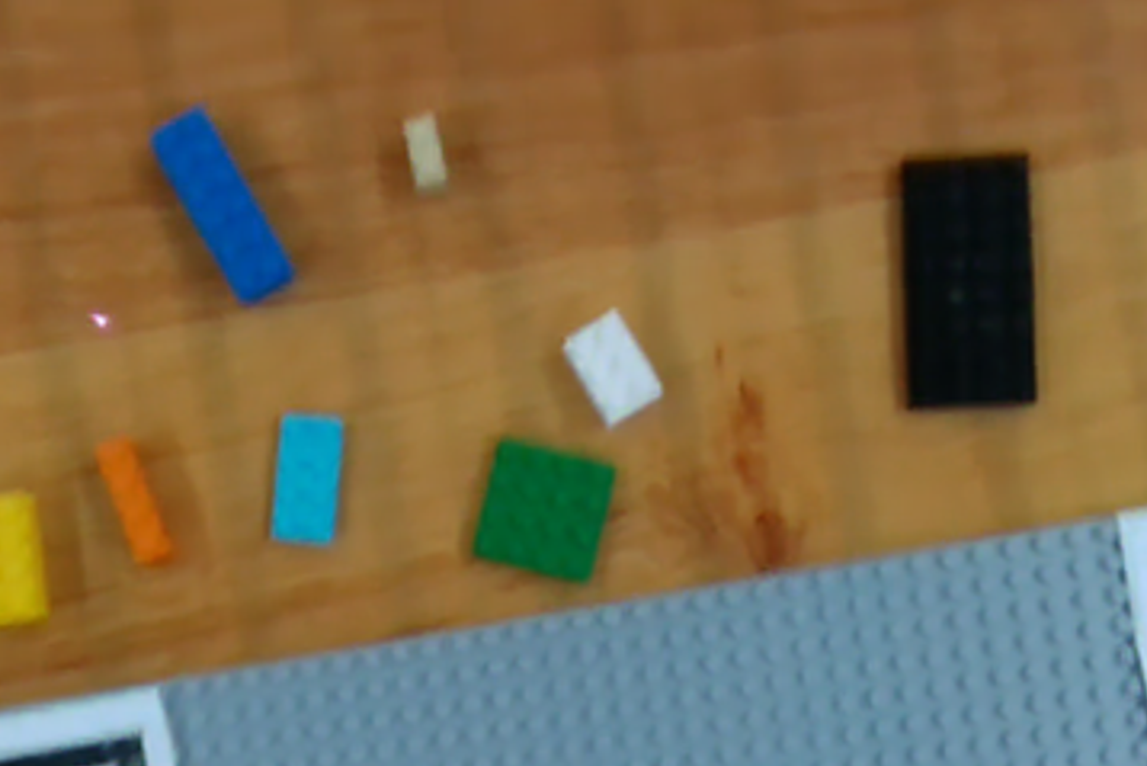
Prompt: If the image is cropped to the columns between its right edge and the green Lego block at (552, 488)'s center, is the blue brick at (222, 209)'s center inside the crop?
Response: No

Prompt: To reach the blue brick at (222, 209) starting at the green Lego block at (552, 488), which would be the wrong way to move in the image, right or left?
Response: Right

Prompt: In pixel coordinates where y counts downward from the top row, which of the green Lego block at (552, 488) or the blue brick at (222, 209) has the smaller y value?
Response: The blue brick

